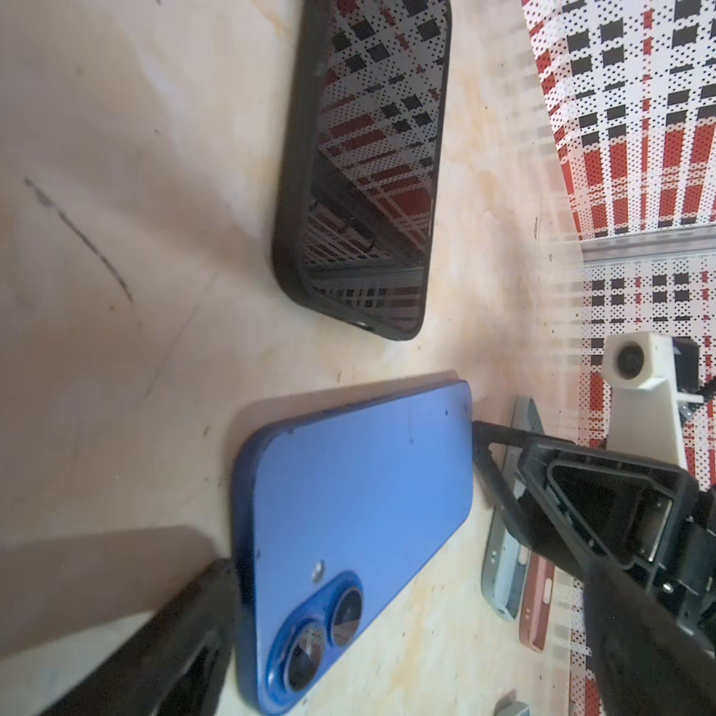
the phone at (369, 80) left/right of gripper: left
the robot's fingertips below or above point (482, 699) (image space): above
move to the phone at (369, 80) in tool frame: left: 12 mm, up: 103 mm and forward: 92 mm
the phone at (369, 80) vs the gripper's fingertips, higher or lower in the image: higher
